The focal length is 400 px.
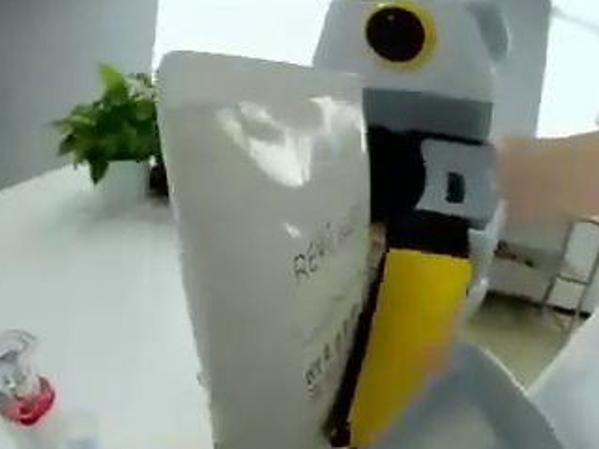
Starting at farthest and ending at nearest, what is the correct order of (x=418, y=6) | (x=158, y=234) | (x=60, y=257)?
(x=158, y=234) → (x=60, y=257) → (x=418, y=6)

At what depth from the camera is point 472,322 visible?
211.0cm

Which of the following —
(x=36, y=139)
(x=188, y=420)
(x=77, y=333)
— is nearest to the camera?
(x=188, y=420)

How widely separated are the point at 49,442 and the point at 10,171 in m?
2.94

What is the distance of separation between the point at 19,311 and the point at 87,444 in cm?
40.7

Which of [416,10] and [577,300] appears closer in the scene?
[416,10]

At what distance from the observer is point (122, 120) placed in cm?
89.6

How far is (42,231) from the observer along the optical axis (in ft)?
2.54

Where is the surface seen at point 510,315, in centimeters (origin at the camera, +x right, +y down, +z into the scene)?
(136.9, 51.6, 225.0)

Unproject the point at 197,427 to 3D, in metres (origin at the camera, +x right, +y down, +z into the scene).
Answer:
(-0.098, 0.198, 0.344)

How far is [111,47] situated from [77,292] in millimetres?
2169

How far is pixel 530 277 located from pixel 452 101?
8.808 feet

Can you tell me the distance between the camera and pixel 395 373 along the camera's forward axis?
87 millimetres

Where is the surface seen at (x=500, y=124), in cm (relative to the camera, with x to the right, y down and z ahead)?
(116.3, -61.6, 204.2)

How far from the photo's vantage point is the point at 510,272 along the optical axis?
233.7 cm

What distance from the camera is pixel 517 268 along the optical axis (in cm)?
232.4

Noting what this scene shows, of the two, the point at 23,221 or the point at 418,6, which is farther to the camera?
the point at 23,221

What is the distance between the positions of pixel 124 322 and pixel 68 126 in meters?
0.66

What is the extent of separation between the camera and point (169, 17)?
2090mm

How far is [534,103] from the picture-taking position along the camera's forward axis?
198.9 cm

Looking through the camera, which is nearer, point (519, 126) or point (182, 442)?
point (182, 442)

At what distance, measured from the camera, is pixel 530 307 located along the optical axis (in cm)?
239.2

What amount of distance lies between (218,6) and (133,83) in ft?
4.73
